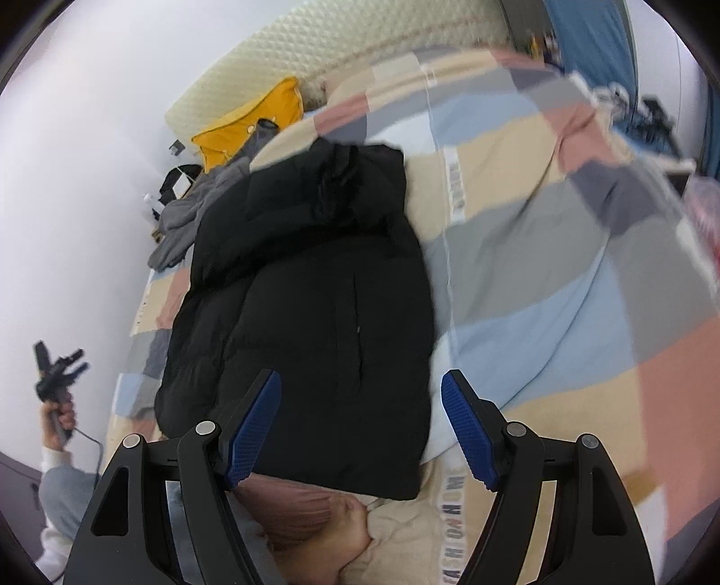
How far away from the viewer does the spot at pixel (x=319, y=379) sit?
The camera is separated from the spot at pixel (x=319, y=379) by 306 millimeters.
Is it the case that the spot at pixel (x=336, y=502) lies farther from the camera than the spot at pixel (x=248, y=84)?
No
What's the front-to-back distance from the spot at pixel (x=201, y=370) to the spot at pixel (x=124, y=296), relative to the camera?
The depth of the spot at pixel (x=124, y=296) minus the depth of the spot at pixel (x=201, y=370) comes out to 817 millimeters.
